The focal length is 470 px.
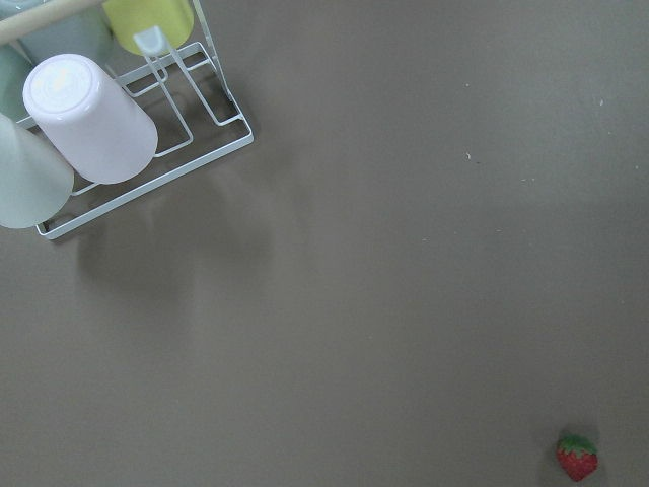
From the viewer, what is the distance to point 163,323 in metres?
0.44

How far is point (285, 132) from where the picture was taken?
49.6 centimetres

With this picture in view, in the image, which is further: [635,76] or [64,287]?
[635,76]

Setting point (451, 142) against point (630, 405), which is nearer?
point (630, 405)

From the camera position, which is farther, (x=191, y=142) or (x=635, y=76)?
(x=635, y=76)

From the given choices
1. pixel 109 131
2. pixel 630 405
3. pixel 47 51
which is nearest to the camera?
pixel 109 131

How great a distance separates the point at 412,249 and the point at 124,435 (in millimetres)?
309

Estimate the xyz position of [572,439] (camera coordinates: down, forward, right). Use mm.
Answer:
(166, 404, 213)

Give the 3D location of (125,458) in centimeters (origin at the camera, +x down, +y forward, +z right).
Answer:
(18.1, 40.2, -17.1)

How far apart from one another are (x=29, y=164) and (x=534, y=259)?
44.0 cm

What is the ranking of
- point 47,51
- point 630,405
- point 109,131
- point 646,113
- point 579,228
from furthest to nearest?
point 646,113 > point 579,228 > point 630,405 > point 47,51 > point 109,131

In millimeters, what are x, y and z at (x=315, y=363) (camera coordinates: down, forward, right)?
(106, 427, -8)

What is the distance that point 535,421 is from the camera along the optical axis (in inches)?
16.34

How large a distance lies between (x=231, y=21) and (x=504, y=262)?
0.40 metres

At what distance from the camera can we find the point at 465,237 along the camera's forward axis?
46.4cm

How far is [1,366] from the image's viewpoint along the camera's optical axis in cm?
42.3

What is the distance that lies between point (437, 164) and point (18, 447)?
0.47m

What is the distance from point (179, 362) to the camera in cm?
42.6

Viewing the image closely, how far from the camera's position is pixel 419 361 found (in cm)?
42.9

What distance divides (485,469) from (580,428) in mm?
93

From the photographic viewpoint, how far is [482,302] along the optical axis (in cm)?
44.5

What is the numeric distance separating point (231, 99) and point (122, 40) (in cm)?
11.8

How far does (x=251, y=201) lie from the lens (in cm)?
47.2
